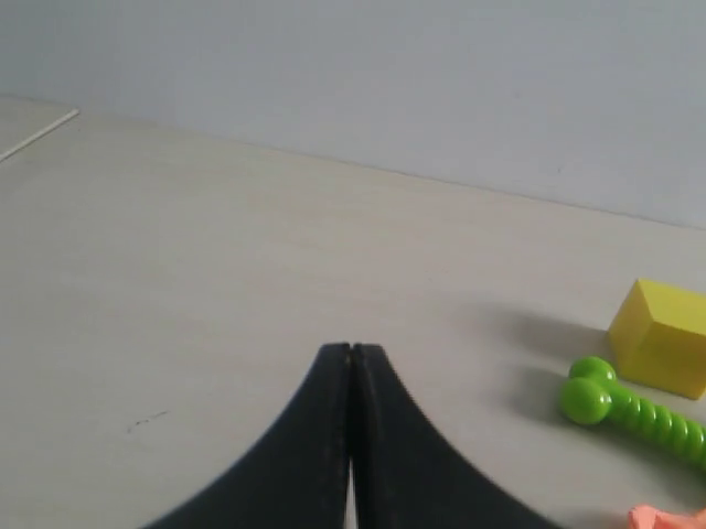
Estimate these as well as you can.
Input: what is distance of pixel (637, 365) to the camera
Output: 411 millimeters
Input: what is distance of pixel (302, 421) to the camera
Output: 83 millimeters
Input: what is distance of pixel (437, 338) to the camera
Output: 421 millimeters
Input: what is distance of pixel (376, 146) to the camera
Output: 661 millimeters
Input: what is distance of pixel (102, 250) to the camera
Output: 443 millimeters
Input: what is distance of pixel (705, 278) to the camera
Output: 574 millimeters
